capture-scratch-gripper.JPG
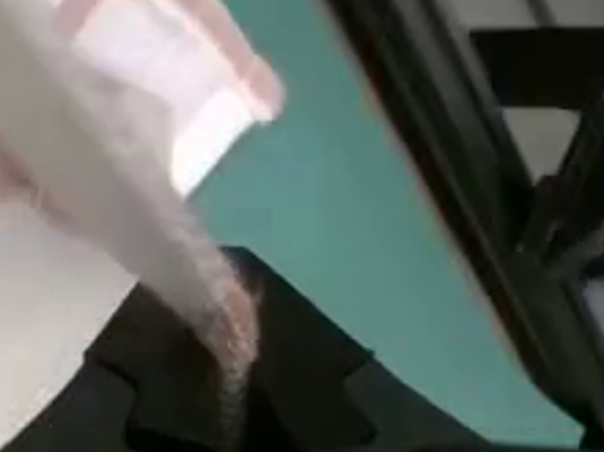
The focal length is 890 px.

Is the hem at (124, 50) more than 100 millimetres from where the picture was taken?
yep
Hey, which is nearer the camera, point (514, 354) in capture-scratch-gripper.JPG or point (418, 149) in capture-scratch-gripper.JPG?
point (418, 149) in capture-scratch-gripper.JPG
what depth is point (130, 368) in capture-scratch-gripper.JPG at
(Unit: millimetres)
73 millimetres
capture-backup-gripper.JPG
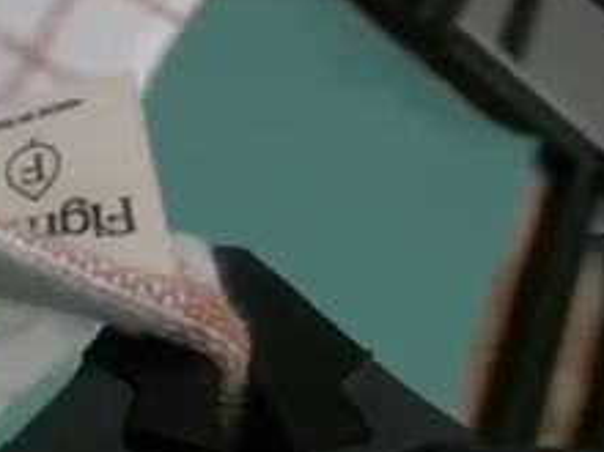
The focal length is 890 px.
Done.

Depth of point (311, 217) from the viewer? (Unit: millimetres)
409 millimetres
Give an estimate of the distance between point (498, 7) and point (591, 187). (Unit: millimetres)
1661 millimetres
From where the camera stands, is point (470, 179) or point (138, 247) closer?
point (138, 247)
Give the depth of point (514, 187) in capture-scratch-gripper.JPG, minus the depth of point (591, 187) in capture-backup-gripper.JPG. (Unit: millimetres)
-216 millimetres
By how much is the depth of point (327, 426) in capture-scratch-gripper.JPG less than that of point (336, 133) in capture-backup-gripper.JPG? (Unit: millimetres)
362 millimetres
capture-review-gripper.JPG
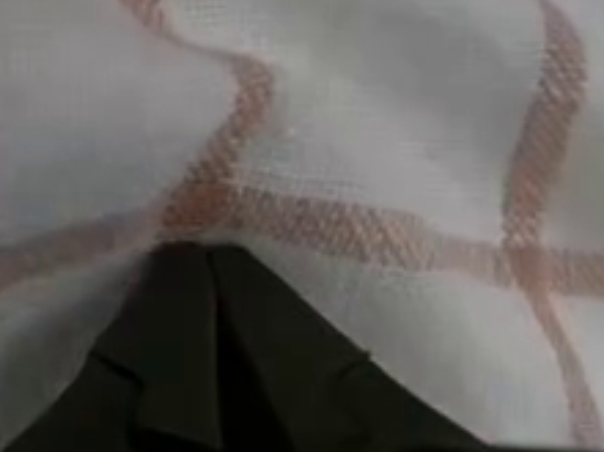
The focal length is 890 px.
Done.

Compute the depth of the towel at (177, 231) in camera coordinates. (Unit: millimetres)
107 millimetres
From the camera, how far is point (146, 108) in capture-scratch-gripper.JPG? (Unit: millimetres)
192 millimetres
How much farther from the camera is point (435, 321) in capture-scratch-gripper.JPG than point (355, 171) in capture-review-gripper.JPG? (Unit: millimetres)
165 millimetres
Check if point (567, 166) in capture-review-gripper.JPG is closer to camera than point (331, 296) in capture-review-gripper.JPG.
nope
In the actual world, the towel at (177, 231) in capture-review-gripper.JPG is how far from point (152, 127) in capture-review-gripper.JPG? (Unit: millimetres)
13 millimetres
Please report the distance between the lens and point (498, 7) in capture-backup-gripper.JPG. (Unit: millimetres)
2071 millimetres
